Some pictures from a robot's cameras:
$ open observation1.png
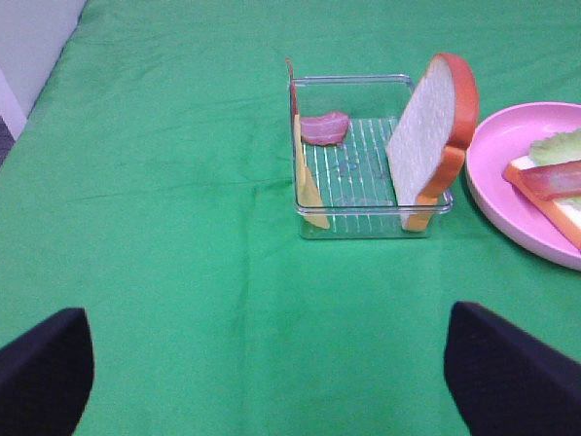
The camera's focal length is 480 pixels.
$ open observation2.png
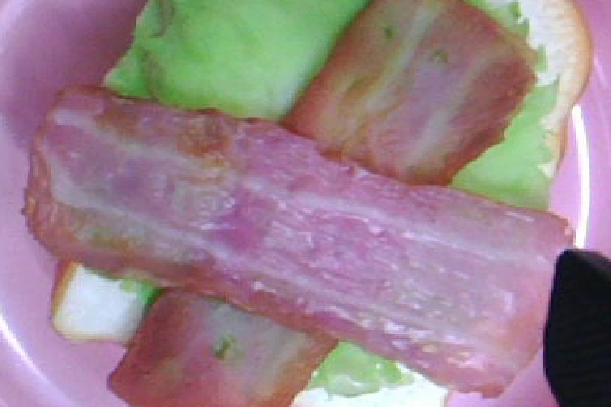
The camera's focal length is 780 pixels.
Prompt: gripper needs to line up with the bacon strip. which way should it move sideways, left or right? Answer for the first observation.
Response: right

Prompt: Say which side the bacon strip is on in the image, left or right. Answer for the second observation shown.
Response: left

